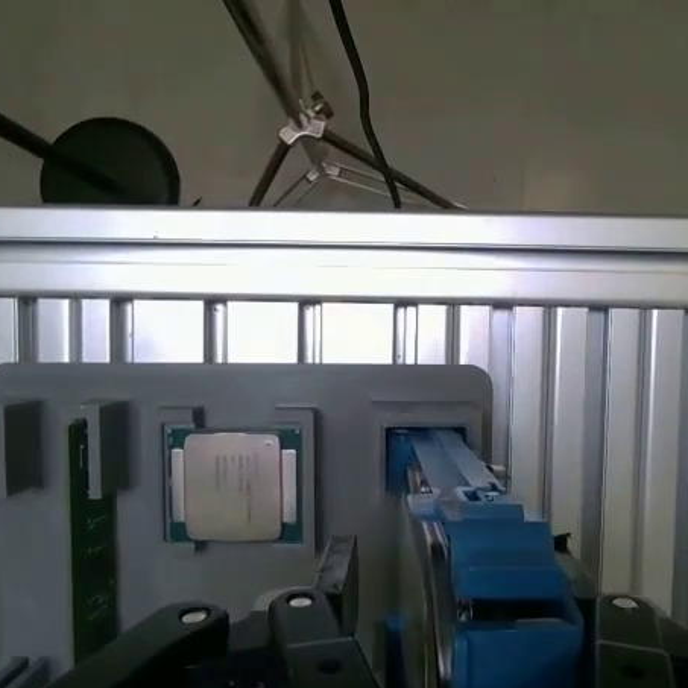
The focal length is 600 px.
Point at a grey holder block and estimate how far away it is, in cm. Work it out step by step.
Pixel: (3, 432)
Edges: (3, 402), (5, 495)
Span in pixels = √((5 − 3)² + (495 − 402)²) = 93 px
Actual span ≈ 3.5 cm
Distance from the camera = focal length × actual span / span in pixels = 600 × 3.5 / 93 = 22.6 cm
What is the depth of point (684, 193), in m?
1.08
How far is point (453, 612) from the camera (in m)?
0.11
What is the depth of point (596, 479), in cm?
25.3
